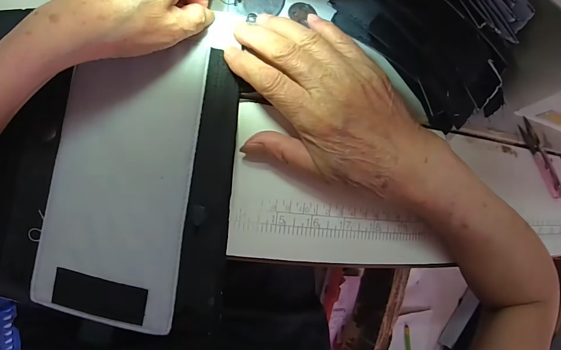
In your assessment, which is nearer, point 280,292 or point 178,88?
point 178,88

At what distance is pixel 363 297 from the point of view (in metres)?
0.606

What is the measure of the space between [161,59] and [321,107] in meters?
0.109

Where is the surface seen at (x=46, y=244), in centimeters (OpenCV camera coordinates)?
(-14.2, 4.7, 18.4)

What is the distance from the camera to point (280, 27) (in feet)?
0.769

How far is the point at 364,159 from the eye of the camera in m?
0.218

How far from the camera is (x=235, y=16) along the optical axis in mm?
246

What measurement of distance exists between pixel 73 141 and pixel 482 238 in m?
0.295

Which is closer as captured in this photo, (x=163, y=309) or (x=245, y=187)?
(x=163, y=309)

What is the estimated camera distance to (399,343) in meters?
0.612

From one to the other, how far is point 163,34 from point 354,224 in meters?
0.182

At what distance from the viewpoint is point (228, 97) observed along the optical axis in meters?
0.233

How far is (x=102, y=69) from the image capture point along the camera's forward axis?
0.205 meters

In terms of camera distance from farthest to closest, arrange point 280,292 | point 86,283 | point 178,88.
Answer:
point 280,292 > point 178,88 > point 86,283

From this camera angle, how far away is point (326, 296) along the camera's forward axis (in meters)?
0.837

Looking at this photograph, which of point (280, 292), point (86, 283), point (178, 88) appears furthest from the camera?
point (280, 292)

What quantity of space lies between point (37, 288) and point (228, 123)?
166 millimetres

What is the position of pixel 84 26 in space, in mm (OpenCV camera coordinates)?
(-94, -74, 146)

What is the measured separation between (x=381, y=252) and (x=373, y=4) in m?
0.184

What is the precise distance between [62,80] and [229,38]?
0.394 feet

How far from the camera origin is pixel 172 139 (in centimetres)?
21.5

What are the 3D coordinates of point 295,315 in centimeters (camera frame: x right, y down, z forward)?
(2.6, 17.7, 42.9)

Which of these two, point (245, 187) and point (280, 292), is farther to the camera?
point (280, 292)
